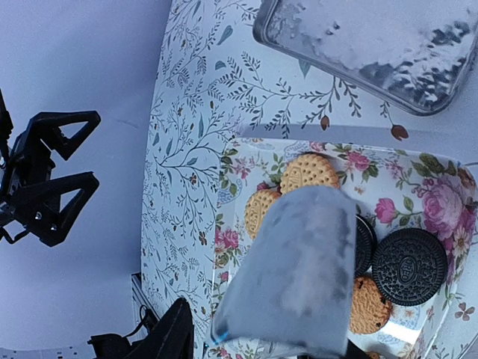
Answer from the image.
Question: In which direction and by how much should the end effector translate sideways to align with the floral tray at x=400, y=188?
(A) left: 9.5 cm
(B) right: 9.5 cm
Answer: (B) right: 9.5 cm

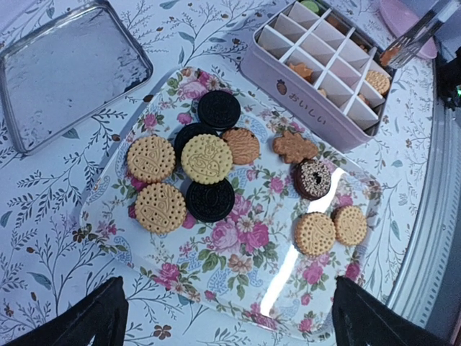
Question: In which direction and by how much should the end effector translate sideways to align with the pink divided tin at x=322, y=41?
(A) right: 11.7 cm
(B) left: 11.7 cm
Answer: (A) right: 11.7 cm

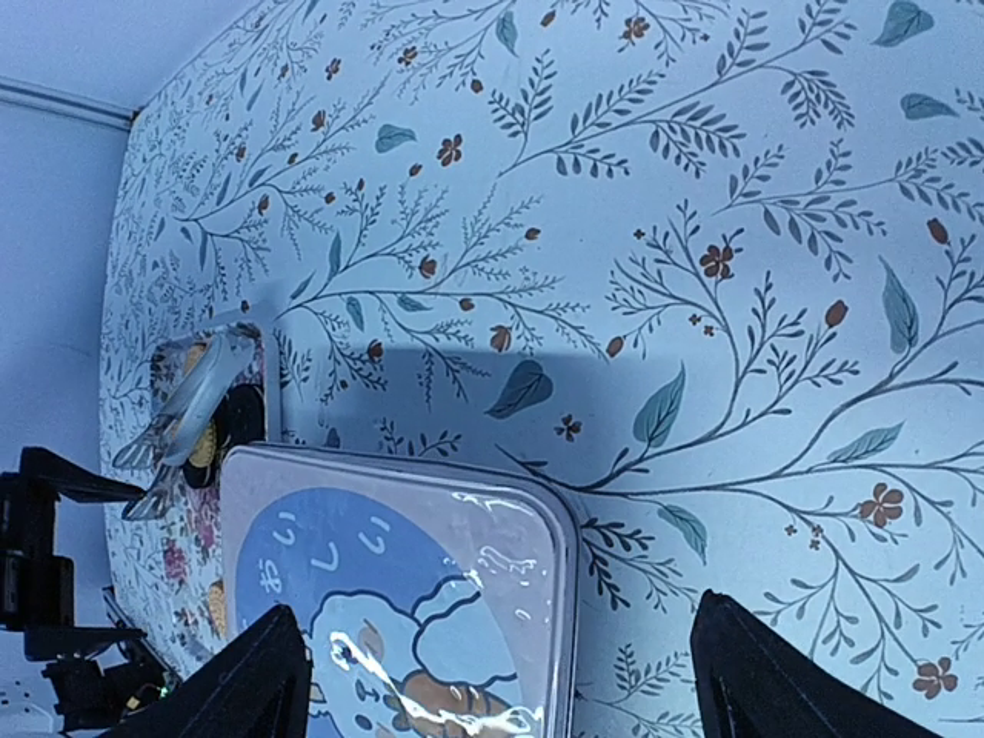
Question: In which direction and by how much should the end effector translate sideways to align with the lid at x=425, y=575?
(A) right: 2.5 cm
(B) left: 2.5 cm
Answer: (B) left: 2.5 cm

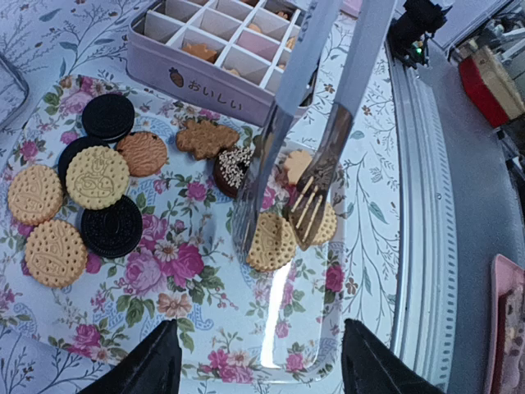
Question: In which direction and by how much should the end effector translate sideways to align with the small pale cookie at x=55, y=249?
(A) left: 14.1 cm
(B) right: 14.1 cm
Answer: (A) left: 14.1 cm

